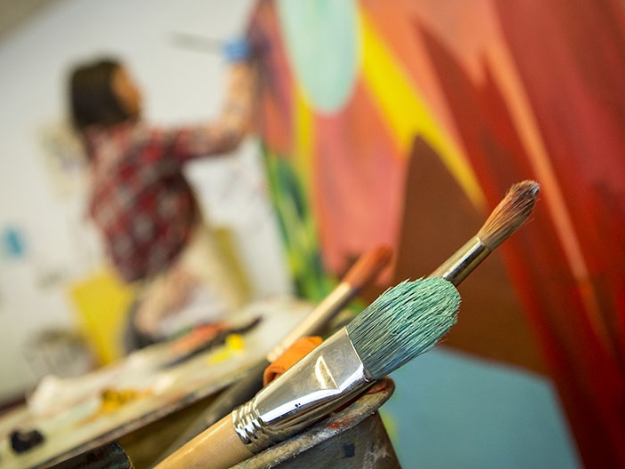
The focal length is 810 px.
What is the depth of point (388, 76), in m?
0.719
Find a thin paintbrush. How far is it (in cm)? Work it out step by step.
Pixel: (491, 232)
Opposite edges: (446, 279), (538, 183)
Size in the image = sqrt((538 - 446)^2 + (279 - 183)^2) = 133 px
Actual size: about 7.3 cm
Depth = focal length * actual size / size in the image = 810 * 7.3 / 133 = 44.5 cm
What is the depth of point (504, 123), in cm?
63.2
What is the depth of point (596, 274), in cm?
59.7
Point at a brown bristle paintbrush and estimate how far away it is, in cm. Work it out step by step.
Pixel: (304, 329)
Opposite edges: (162, 458), (391, 249)
Size in the image = sqrt((391 - 162)^2 + (458 - 249)^2) = 310 px
Actual size: about 20.9 cm
Depth = focal length * actual size / size in the image = 810 * 20.9 / 310 = 54.6 cm
